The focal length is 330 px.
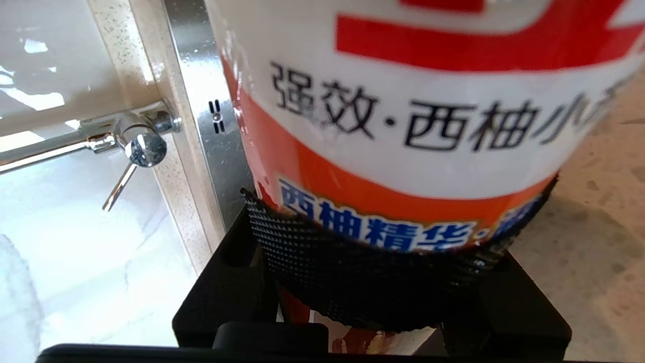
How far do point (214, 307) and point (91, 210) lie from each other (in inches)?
21.84

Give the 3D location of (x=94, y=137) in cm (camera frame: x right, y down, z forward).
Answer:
(-28.2, -5.8, 40.2)

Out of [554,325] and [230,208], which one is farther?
[230,208]

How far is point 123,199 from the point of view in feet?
1.768

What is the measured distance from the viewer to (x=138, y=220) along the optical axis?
0.574m

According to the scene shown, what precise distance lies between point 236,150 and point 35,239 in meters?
0.328

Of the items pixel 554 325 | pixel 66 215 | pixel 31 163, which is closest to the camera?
pixel 554 325

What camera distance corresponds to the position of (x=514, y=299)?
3.14 inches

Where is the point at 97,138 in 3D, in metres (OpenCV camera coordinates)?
(-0.279, -0.057, 0.403)

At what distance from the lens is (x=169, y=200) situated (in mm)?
586

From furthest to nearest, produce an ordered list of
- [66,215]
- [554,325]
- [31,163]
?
1. [66,215]
2. [31,163]
3. [554,325]

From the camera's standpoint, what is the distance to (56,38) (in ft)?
1.267

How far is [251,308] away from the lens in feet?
0.257

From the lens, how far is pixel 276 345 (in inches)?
2.60

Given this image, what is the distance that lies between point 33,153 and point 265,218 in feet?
1.481

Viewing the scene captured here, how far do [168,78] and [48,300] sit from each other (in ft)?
1.441

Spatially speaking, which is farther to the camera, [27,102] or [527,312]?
[27,102]

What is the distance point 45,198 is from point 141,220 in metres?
0.141

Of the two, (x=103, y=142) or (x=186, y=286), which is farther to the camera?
(x=186, y=286)

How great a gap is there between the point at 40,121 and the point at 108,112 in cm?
7.3

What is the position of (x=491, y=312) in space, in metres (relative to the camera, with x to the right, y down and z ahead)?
(0.039, 0.030, 0.076)

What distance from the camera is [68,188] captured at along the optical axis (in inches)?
18.89

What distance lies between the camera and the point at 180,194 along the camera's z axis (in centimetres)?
59.0
